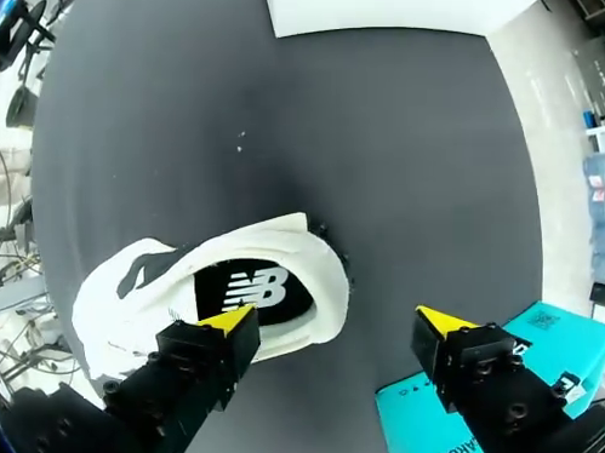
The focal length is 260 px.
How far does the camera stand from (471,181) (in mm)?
236

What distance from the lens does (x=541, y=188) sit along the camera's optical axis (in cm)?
23.7

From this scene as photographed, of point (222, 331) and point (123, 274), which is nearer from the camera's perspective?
point (222, 331)

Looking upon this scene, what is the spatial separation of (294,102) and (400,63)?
12.9cm

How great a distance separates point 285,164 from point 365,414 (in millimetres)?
303

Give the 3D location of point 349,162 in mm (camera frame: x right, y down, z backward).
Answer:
(43, -59, -230)

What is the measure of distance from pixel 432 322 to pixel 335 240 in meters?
0.147

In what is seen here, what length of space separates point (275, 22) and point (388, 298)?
30.0 cm

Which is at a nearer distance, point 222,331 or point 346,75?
point 222,331

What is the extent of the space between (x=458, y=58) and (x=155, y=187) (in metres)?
0.379

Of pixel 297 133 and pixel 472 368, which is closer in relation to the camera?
pixel 472 368

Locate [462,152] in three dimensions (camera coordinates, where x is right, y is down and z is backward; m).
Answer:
(0.174, -0.083, -0.234)

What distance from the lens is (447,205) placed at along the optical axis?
0.237 m

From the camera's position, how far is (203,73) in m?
0.218

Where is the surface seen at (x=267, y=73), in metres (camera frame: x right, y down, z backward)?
(-0.040, -0.151, -0.221)

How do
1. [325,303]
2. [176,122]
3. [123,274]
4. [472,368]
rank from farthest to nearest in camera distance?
[176,122] > [123,274] > [325,303] > [472,368]

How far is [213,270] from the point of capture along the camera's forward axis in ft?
0.625

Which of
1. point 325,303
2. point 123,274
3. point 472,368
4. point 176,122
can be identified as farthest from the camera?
point 176,122

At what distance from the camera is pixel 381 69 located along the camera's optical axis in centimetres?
22.5

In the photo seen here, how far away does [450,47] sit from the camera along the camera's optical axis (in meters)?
0.225

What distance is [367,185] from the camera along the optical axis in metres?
0.232

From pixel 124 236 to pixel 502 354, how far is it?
12.00 inches

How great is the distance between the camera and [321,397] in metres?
0.242
